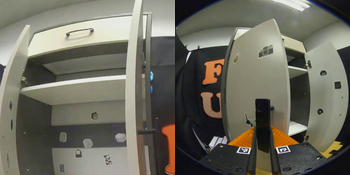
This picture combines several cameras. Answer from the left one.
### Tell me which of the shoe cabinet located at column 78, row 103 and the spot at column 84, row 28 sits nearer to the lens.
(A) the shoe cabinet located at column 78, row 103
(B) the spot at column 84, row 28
(B) the spot at column 84, row 28

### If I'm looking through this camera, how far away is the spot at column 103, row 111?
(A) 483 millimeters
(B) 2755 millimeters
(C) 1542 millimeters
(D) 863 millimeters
(D) 863 millimeters

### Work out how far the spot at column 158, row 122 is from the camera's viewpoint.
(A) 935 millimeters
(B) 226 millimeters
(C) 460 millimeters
(A) 935 millimeters

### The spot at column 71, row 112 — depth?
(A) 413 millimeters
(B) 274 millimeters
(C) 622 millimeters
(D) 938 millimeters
(D) 938 millimeters

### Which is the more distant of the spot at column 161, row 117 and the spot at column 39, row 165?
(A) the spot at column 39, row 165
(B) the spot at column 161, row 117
(B) the spot at column 161, row 117

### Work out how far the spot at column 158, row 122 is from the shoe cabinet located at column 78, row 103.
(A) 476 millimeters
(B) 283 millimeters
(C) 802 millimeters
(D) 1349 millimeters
(A) 476 millimeters

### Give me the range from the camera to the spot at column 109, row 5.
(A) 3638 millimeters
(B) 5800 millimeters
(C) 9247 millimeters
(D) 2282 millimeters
(D) 2282 millimeters

